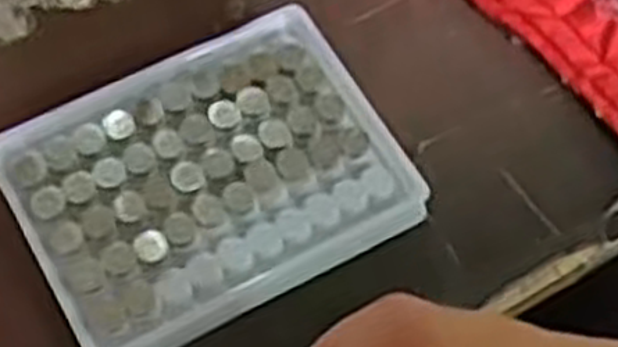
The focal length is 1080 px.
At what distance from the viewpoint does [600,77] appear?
42.8 centimetres

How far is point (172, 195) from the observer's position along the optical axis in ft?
1.223

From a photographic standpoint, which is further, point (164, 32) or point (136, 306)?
point (164, 32)

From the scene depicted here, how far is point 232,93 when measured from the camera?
0.391m

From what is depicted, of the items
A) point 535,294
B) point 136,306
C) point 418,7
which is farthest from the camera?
point 418,7

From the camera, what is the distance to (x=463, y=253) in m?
0.398

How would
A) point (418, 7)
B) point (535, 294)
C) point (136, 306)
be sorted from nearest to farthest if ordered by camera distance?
point (136, 306), point (535, 294), point (418, 7)

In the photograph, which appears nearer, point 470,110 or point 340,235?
point 340,235

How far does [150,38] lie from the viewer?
1.412ft

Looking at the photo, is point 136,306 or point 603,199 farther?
point 603,199

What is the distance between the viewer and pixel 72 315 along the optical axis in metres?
0.354

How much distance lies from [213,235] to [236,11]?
0.361 ft

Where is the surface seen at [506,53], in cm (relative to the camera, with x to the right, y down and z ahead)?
(7.9, -4.8, 43.8)

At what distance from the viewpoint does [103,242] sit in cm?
36.4

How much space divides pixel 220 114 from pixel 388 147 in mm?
61

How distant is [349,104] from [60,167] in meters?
0.106

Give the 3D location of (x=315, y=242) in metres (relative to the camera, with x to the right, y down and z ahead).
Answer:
(0.002, 0.024, 0.374)

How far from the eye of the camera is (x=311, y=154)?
0.385 m

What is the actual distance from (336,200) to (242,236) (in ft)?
0.119

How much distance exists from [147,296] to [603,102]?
192mm

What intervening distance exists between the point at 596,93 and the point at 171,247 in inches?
7.00

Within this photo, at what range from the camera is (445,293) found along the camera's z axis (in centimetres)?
39.0

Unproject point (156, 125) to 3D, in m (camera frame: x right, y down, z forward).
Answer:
(-0.054, -0.017, 0.385)
